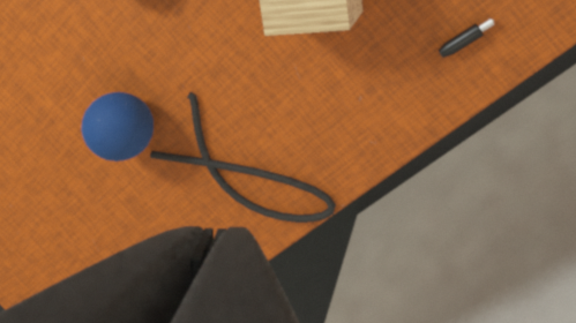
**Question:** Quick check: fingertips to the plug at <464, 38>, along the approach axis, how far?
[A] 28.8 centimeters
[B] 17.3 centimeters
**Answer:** A

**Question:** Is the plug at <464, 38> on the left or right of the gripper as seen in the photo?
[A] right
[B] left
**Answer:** A

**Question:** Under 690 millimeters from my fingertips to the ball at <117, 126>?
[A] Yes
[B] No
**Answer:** A

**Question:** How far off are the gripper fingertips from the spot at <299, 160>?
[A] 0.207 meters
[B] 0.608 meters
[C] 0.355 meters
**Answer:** C

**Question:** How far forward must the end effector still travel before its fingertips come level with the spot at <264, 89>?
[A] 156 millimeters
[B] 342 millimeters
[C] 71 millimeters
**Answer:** B

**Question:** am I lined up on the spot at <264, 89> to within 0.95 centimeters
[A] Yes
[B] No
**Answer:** B

